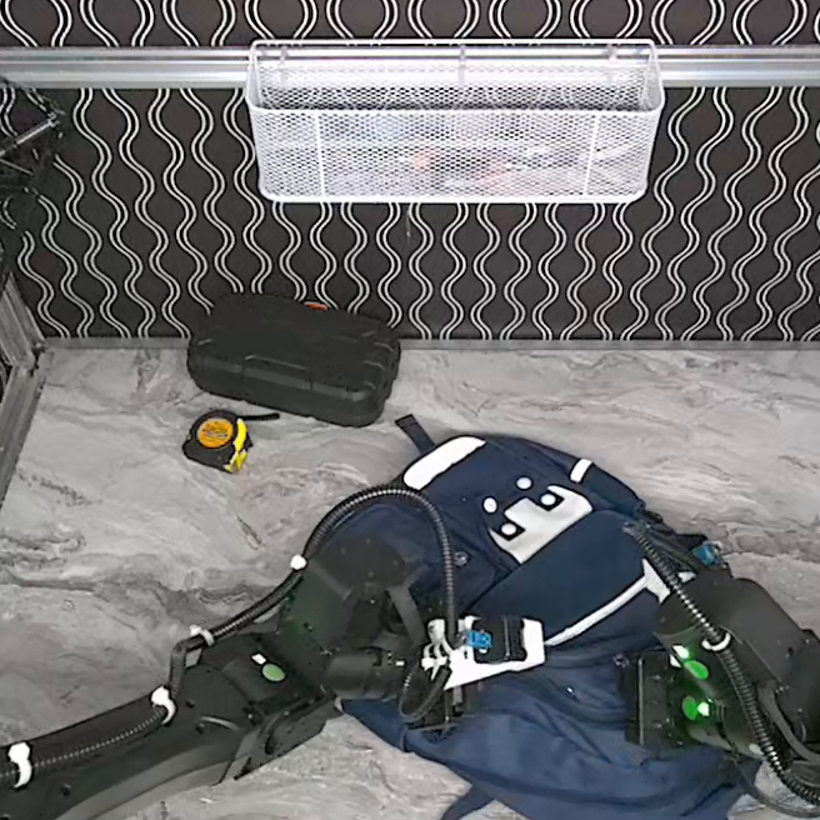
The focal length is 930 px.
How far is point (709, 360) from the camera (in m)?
1.215
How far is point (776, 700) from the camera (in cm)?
52.0
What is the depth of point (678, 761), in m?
0.757
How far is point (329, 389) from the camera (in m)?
1.099
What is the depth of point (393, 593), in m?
0.637
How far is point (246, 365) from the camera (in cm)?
112.3
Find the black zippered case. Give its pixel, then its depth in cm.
(338, 363), 112.6 cm
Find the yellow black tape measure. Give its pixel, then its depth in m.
(223, 440), 1.089 m
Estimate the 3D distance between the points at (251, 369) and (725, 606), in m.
0.722
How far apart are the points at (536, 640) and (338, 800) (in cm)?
32.0
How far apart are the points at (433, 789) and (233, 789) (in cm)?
18.7
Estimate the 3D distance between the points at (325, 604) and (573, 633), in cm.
25.7
